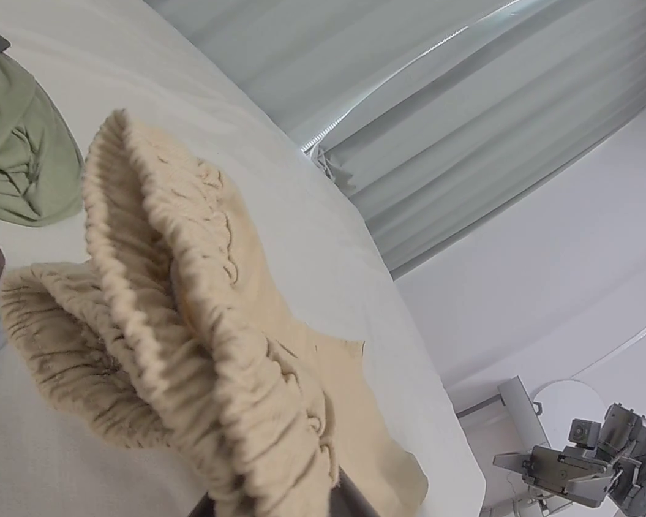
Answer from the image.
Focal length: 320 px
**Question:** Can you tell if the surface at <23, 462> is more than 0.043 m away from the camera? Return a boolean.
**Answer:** true

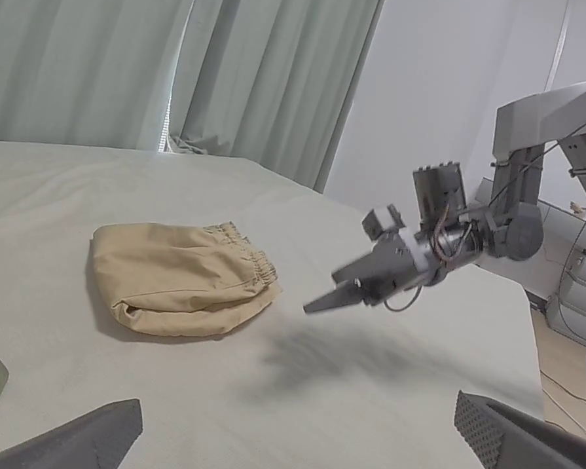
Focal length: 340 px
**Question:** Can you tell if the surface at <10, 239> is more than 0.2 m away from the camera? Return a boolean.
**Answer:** true

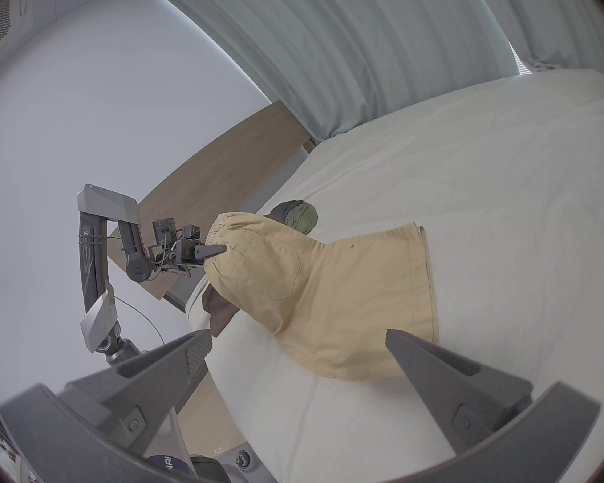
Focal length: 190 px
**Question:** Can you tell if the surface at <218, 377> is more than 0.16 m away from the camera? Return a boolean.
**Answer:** true

